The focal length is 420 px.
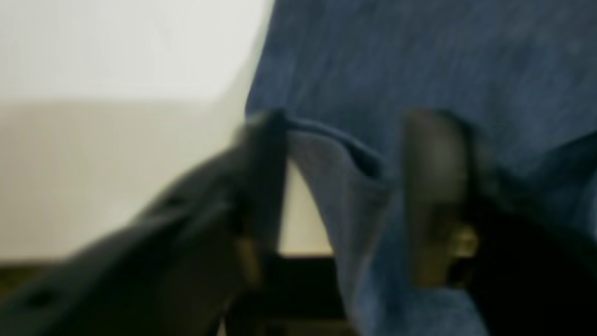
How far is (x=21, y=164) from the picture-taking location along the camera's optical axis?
21.6cm

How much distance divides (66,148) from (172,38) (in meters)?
0.076

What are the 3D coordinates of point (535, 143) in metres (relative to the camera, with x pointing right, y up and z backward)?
(0.087, 0.009, -0.143)

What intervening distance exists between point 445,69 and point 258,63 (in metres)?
0.071

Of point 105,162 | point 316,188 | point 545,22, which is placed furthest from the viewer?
point 105,162

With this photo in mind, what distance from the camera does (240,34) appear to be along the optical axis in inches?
6.64

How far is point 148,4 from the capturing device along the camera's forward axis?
0.173m

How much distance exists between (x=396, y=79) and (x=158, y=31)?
98 millimetres

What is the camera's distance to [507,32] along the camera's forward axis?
13.4 cm

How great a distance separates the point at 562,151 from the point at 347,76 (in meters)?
0.084

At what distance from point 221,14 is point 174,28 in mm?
21

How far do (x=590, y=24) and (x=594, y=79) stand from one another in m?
0.019

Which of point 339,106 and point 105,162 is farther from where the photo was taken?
point 105,162

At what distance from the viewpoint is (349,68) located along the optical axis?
0.149m

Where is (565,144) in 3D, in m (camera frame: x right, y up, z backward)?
(0.098, 0.008, -0.142)

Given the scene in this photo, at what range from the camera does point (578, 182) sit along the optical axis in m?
0.144

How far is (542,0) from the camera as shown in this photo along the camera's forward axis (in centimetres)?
12.9

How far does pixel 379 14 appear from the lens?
141 mm

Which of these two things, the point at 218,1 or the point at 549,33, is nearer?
the point at 549,33

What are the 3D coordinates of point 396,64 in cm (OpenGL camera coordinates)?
(3.5, 3.7, -14.6)

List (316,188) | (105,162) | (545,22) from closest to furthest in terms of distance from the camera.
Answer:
(545,22) < (316,188) < (105,162)

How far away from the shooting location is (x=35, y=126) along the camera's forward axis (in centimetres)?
20.6

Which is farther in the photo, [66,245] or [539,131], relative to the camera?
[66,245]
